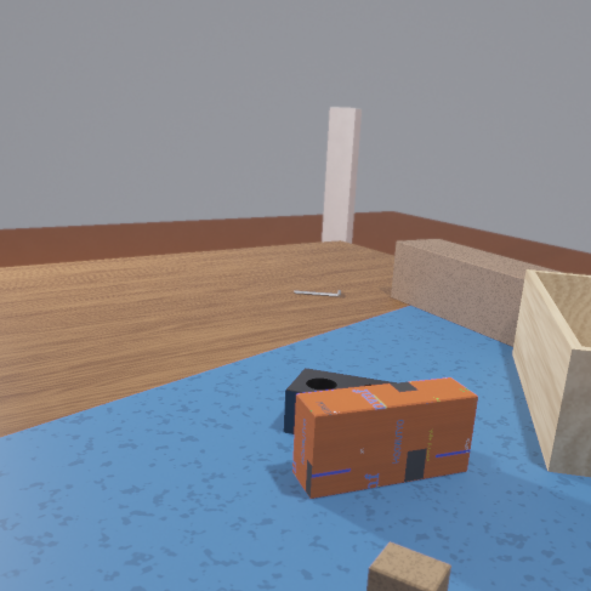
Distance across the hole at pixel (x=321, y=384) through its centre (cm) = 2.2
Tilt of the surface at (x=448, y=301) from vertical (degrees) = 0
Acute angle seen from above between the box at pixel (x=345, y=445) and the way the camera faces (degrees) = 70
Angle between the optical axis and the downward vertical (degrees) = 75
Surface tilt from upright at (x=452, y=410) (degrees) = 0
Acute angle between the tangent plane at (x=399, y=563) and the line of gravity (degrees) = 90
